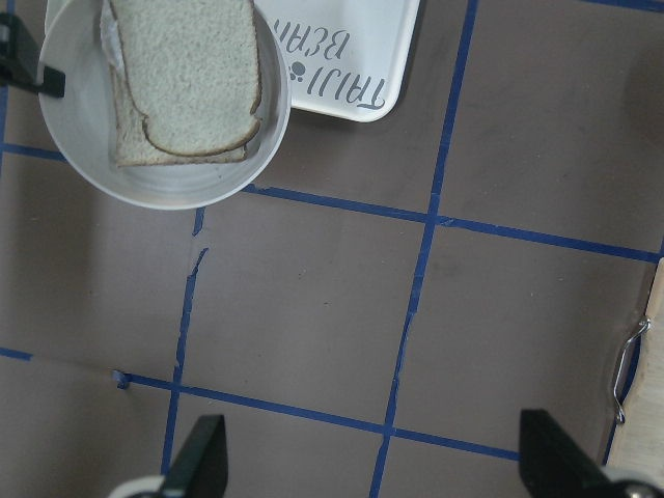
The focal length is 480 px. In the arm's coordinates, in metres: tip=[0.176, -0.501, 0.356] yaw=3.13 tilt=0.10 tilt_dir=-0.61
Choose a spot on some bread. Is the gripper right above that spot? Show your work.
Bread: pixel (190, 51)
Spot straight below the gripper: (375, 283)
Offset right in the picture ≈ -0.131 m
Offset up in the picture ≈ 0.196 m
Picture right, in the arm's axes = (cos(yaw), sin(yaw)) = (cos(3.13), sin(3.13)) = (-1.000, 0.012)
Picture up, in the arm's axes = (-sin(yaw), cos(yaw)) = (-0.012, -1.000)
Move = offset right × picture right + offset up × picture up = -0.131 × (-1.000, 0.012) + 0.196 × (-0.012, -1.000) = (0.129, -0.198) m
Goal = tip + move = (0.176, -0.501) + (0.129, -0.198) = (0.305, -0.699) m
Distance to move = √(0.129² + (-0.198)²) = 0.236 m
Lined up (within 0.02 m)? 0.236 ≥ 0.02, so no
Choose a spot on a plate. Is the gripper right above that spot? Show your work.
Plate: pixel (79, 119)
Spot straight below the gripper: (375, 283)
Offset right in the picture ≈ -0.230 m
Offset up in the picture ≈ 0.154 m
Picture right, in the arm's axes = (cos(yaw), sin(yaw)) = (cos(3.13), sin(3.13)) = (-1.000, 0.012)
Picture up, in the arm's axes = (-sin(yaw), cos(yaw)) = (-0.012, -1.000)
Move = offset right × picture right + offset up × picture up = -0.230 × (-1.000, 0.012) + 0.154 × (-0.012, -1.000) = (0.228, -0.157) m
Goal = tip + move = (0.176, -0.501) + (0.228, -0.157) = (0.404, -0.658) m
Distance to move = √(0.228² + (-0.157)²) = 0.277 m
Lined up (within 0.02 m)? 0.277 ≥ 0.02, so no
